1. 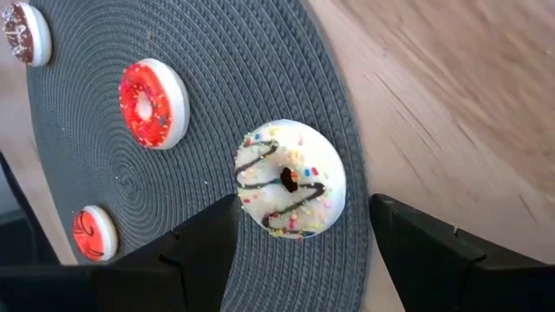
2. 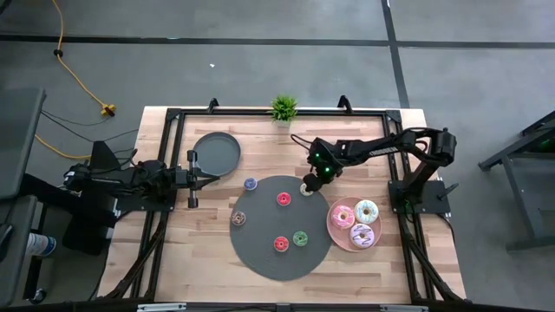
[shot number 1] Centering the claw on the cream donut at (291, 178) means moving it 0.8 centimeters left and 1.1 centimeters up.
